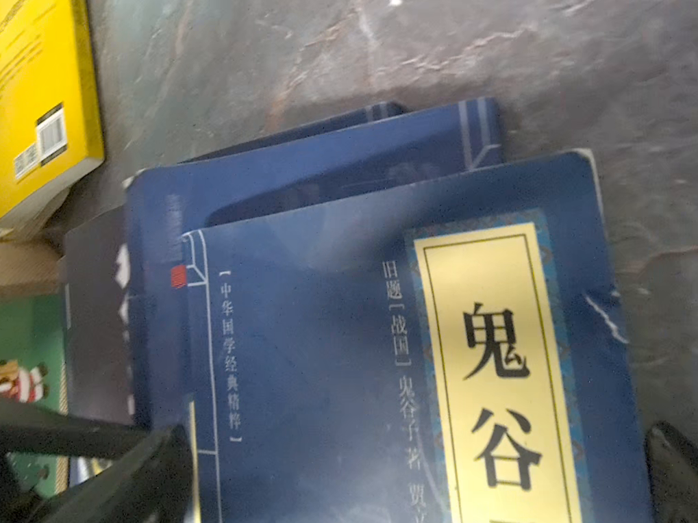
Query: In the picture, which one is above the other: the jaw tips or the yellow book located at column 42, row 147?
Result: the yellow book located at column 42, row 147
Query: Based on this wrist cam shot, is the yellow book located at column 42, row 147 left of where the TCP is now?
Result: yes
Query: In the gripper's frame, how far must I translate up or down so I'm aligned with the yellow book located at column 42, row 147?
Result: down by 1.6 in
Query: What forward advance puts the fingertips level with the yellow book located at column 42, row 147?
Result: approx. 10.7 in
